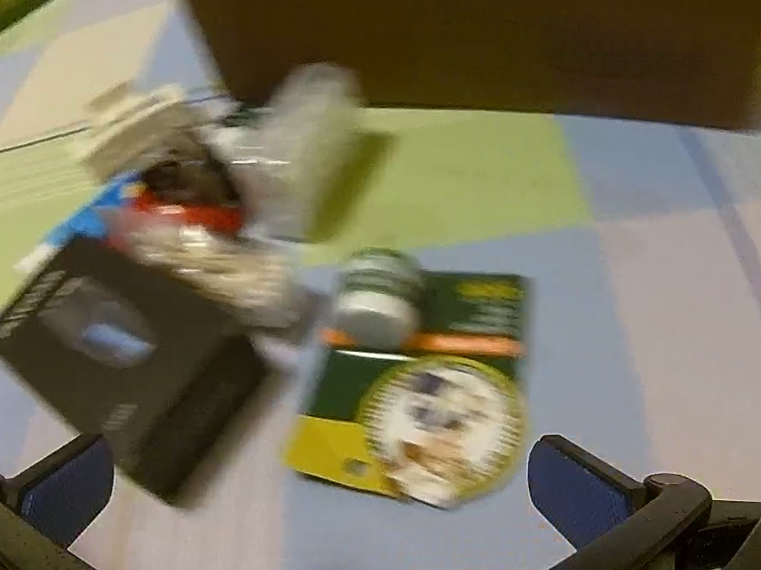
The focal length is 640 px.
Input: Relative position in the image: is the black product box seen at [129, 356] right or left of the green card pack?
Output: left
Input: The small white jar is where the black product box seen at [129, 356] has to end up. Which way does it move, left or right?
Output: right
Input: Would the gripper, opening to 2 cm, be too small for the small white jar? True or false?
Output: true
